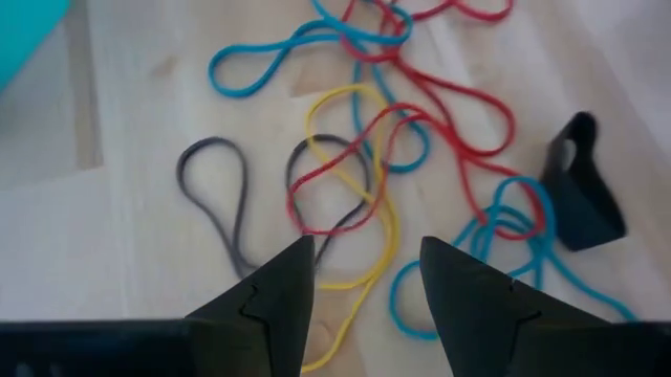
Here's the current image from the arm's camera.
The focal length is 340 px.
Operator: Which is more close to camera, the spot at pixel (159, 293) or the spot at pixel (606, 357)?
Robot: the spot at pixel (606, 357)
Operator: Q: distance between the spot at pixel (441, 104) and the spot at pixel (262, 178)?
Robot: 91 millimetres
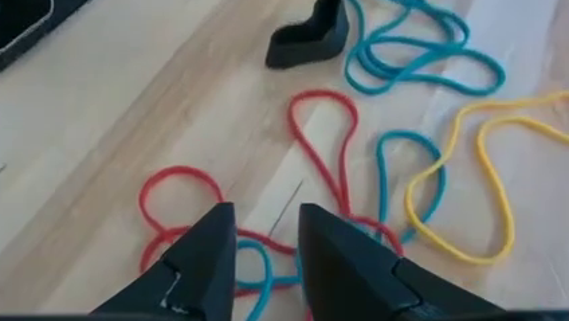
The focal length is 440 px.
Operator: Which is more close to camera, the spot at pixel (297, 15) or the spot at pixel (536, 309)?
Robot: the spot at pixel (536, 309)
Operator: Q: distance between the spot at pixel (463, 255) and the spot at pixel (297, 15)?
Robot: 148 millimetres
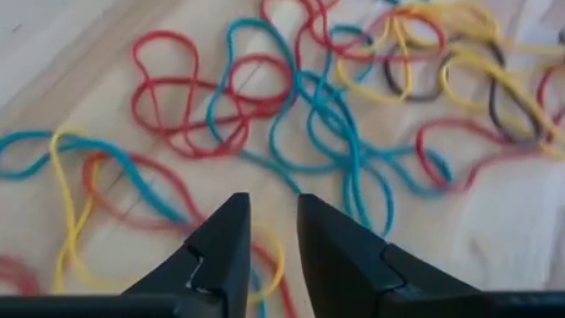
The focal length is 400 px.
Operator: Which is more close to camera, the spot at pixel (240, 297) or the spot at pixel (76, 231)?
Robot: the spot at pixel (240, 297)
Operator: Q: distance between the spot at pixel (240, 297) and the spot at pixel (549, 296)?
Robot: 47 millimetres
